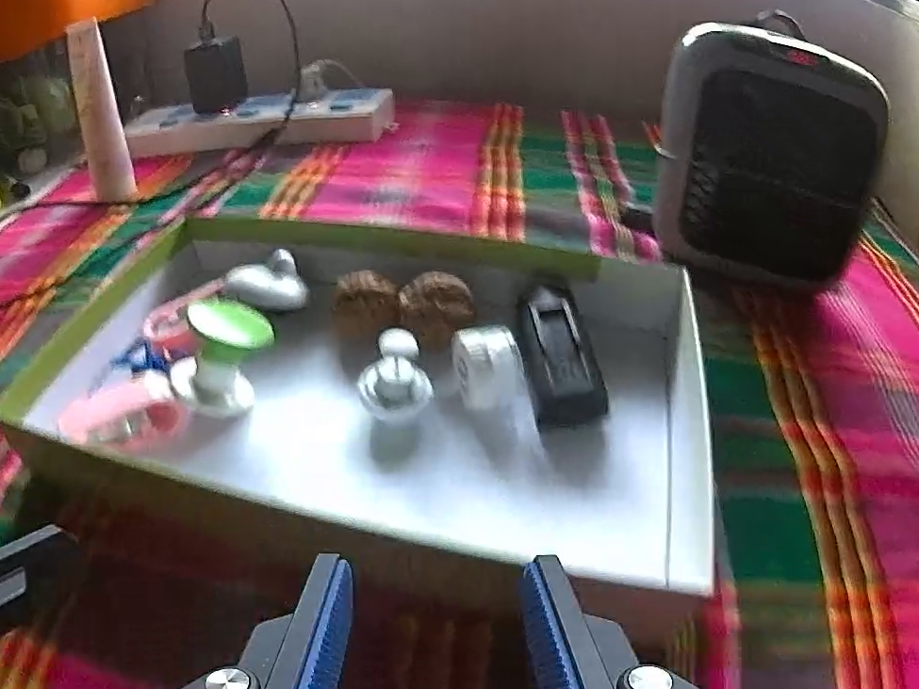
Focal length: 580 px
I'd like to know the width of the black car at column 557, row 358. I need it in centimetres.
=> Close to 2.5 centimetres.
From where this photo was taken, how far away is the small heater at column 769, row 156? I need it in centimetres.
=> The small heater at column 769, row 156 sits about 21.7 centimetres away.
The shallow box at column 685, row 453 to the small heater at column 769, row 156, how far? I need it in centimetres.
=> The distance is about 16.0 centimetres.
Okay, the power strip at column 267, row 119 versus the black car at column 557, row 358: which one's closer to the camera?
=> The black car is nearer.
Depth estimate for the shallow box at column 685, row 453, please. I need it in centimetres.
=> About 17.7 centimetres.
